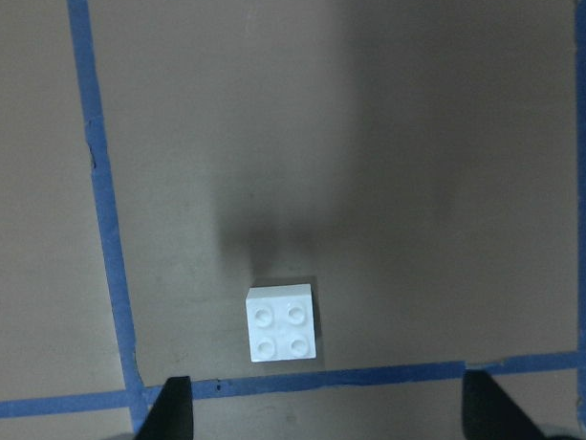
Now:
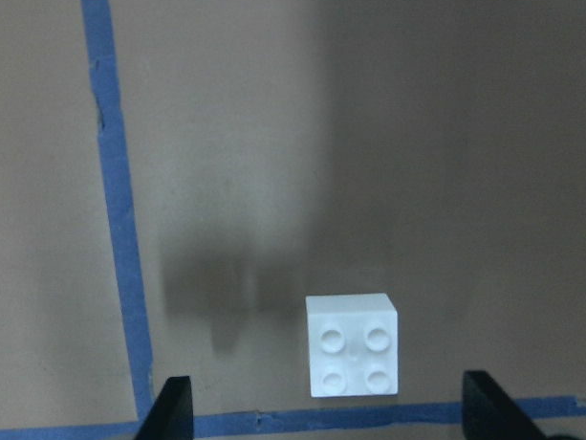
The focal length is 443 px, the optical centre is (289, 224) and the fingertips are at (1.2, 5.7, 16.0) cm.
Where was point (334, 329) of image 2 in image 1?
[264, 309]
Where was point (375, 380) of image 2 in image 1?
[297, 347]
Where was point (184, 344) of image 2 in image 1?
[158, 328]
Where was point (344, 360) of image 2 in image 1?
[273, 332]
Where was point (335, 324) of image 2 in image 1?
[265, 306]
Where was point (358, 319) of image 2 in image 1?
[282, 301]
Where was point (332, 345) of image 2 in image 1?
[264, 321]
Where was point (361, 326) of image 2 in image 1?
[285, 306]
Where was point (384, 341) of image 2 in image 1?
[302, 317]
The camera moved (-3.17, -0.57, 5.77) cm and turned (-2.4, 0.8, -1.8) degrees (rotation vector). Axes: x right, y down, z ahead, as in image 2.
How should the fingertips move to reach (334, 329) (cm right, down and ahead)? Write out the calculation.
In image 1: (264, 309)
Lens distortion: small
With the camera's turn undone = (264, 309) rotated by (2.4, -0.8, 1.8) degrees = (256, 289)
Shift in x = 256 − 334 = -78 px
Pixels from centre = 256 − 289 = -33 px
Depth = (focal length × move right − pixels from centre × move ahead) ÷ shift = (443 × (-3.17) − (-33) × 5.77) ÷ (-78) = (-1404.31 − (-190.41)) ÷ (-78) = -1213.9 ÷ (-78) = 15.6 cm
Right of the camera = (x − centre x) × depth ÷ focal length = (334 − 289) × 15.6 ÷ 443 = 1.6 cm
Down from the camera = (y − centre y) × depth ÷ focal length = (329 − 224) × 15.6 ÷ 443 = 3.7 cm
Offset = (right, down, depth) − fingertips = (1.6, 3.7, 15.6) − (1.2, 5.7, 16.0) = (0.4, -2.0, -0.4) cm
Between the fingers? no
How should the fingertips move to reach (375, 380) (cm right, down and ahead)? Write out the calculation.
In image 1: (297, 347)
Lens distortion: small
With the camera's turn undone = (297, 347) rotated by (2.4, -0.8, 1.8) degrees = (287, 327)
Shift in x = 287 − 375 = -88 px
Pixels from centre = 287 − 289 = -2 px
Depth = (focal length × move right − pixels from centre × move ahead) ÷ shift = (443 × (-3.17) − (-2) × 5.77) ÷ (-88) = (-1404.31 − (-11.54)) ÷ (-88) = -1392.77 ÷ (-88) = 15.8 cm
Right of the camera = (x − centre x) × depth ÷ focal length = (375 − 289) × 15.8 ÷ 443 = 3.1 cm
Down from the camera = (y − centre y) × depth ÷ focal length = (380 − 224) × 15.8 ÷ 443 = 5.6 cm
Offset = (right, down, depth) − fingertips = (3.1, 5.6, 15.8) − (1.2, 5.7, 16.0) = (1.9, -0.1, -0.2) cm
Between the fingers? yes
